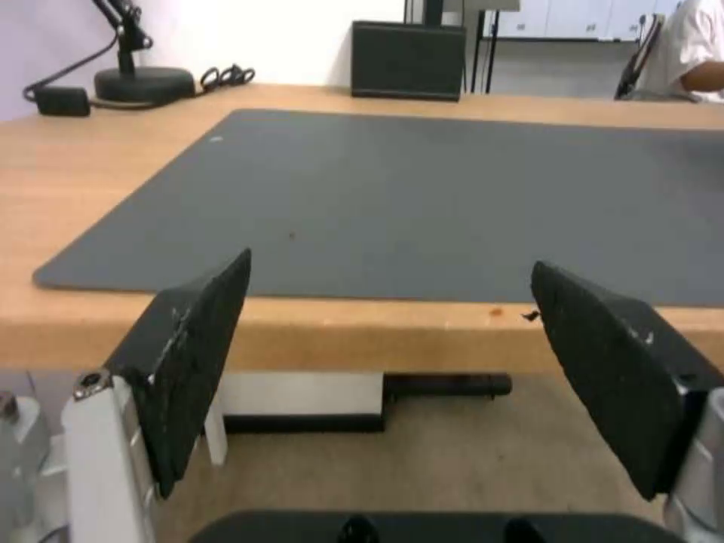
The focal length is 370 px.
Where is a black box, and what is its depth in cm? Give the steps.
Position in the image: (400, 61)
Edges: (351, 58), (463, 63)
Apparent span = √((463 - 351)² + (63 - 58)²) = 112 px
True span ≈ 20.2 cm
Distance = focal length · true span / apparent span = 370 · 20.2 / 112 = 66.7 cm
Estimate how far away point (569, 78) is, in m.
2.940
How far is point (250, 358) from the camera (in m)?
0.203
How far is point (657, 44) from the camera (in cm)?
195.9
